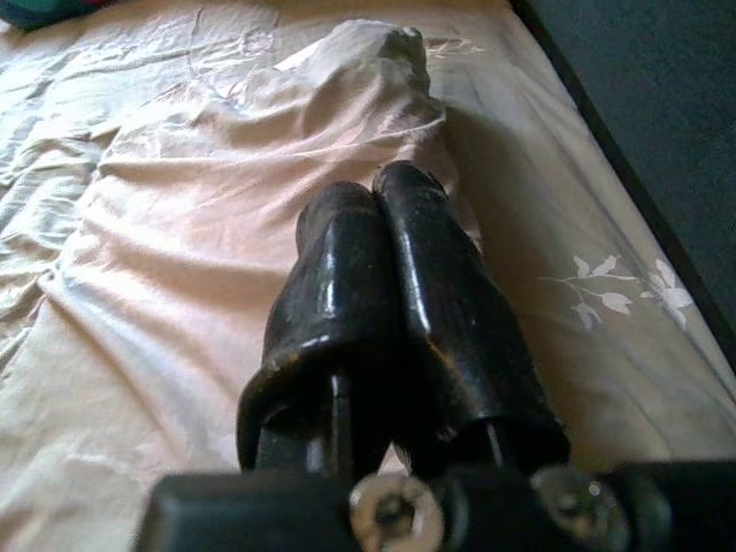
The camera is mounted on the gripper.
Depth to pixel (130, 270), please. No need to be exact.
around 36 cm
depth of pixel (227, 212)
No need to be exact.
around 36 cm
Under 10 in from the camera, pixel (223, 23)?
no
